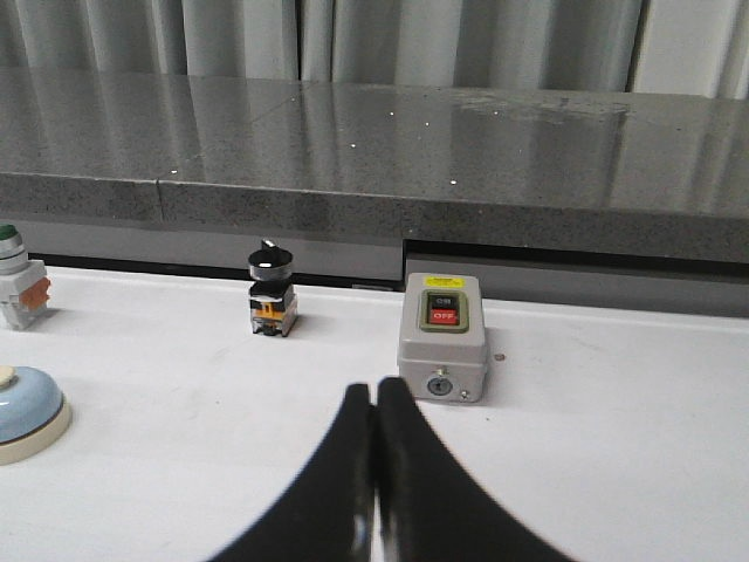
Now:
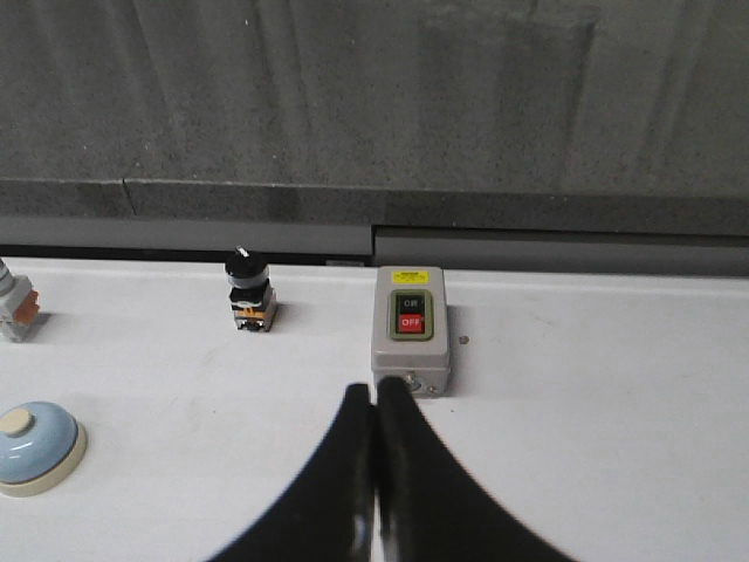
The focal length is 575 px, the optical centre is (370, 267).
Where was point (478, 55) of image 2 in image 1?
[512, 125]
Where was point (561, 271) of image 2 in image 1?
[605, 307]
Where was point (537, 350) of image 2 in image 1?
[584, 372]
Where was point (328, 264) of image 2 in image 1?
[354, 287]
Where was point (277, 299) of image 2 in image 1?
[298, 310]
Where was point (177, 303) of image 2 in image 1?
[192, 309]
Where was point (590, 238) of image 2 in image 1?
[637, 268]
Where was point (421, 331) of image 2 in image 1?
[455, 324]
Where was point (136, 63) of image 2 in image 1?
[186, 115]
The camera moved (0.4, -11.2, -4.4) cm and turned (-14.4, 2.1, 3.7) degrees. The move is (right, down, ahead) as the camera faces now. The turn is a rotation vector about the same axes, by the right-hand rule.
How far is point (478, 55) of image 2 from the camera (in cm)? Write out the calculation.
Match in image 1: (512, 125)
Lens distortion: small
Corrected for the turn = (512, 125) rotated by (14.4, -2.1, -3.7) degrees = (488, -50)
Parallax in y = -50 − 55 = -105 px
Pixels from centre = -50 − 267 = -317 px
Depth = (focal length × move down − pixels from centre × move ahead) ÷ parallax = (575 × (-11.2) − (-317) × (-4.4)) ÷ (-105) = (-6440 − 1394.8) ÷ (-105) = -7834.8 ÷ (-105) = 74.6 cm
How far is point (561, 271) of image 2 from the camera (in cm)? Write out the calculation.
Match in image 1: (605, 307)
Lens distortion: small
Corrected for the turn = (605, 307) rotated by (14.4, -2.1, -3.7) degrees = (582, 147)
Parallax in y = 147 − 271 = -124 px
Pixels from centre = 147 − 267 = -120 px
Depth = (focal length × move down − pixels from centre × move ahead) ÷ parallax = (575 × (-11.2) − (-120) × (-4.4)) ÷ (-124) = (-6440 − 528) ÷ (-124) = -6968 ÷ (-124) = 56.2 cm
